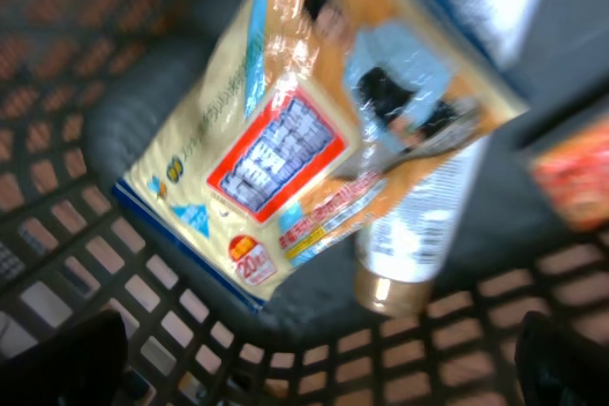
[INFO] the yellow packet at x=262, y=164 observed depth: 0.194 m
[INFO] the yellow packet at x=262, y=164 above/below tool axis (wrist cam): Up 0.003 m
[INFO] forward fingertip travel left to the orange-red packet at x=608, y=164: 0.101 m
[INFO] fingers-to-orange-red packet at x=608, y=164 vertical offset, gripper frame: Up 0.007 m
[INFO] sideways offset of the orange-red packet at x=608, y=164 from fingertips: Right 0.145 m
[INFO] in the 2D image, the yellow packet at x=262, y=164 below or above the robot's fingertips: Above
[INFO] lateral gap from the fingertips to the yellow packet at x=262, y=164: Left 0.026 m
